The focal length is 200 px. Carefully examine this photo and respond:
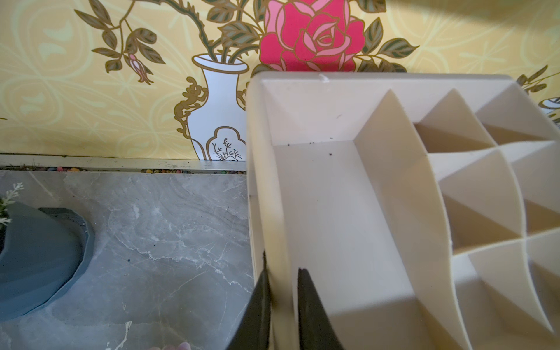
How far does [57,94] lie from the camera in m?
0.259

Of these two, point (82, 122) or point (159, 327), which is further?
point (82, 122)

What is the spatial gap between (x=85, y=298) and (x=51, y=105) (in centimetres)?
25.6

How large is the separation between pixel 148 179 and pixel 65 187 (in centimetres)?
12.6

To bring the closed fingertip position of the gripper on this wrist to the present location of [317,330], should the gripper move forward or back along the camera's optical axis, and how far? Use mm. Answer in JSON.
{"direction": "back", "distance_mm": 35}

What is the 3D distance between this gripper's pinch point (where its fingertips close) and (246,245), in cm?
25.7

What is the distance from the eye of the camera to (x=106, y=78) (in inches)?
9.65

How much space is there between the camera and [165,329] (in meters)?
0.269

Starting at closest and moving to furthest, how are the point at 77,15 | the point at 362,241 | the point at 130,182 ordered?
the point at 362,241 → the point at 77,15 → the point at 130,182

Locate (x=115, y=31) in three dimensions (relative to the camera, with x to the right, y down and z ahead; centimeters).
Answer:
(-17.4, -13.4, 20.3)

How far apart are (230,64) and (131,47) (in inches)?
4.22

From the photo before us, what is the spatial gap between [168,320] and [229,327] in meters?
0.085

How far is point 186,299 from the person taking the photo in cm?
28.8

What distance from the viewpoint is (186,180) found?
369mm

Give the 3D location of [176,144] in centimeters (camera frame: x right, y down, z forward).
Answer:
(-19.6, -4.3, 36.4)

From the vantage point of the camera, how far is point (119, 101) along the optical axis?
0.275 m

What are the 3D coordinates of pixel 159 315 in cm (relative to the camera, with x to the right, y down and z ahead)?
(-17.3, 19.2, 27.6)

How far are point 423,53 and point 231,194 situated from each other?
35.1 centimetres

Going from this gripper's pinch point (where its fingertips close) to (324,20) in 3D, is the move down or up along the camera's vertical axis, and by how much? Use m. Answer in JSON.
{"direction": "up", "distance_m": 0.198}

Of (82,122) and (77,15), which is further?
(82,122)

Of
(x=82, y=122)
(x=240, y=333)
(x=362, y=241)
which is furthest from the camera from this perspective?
(x=82, y=122)

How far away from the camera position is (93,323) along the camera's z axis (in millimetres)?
261

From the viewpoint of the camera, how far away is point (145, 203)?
33.9 cm

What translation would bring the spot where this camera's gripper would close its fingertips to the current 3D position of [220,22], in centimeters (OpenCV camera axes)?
(-6.4, -19.3, 10.7)

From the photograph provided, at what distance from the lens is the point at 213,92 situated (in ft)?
0.895

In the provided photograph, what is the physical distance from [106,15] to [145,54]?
0.133ft

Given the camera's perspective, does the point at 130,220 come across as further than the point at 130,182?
No
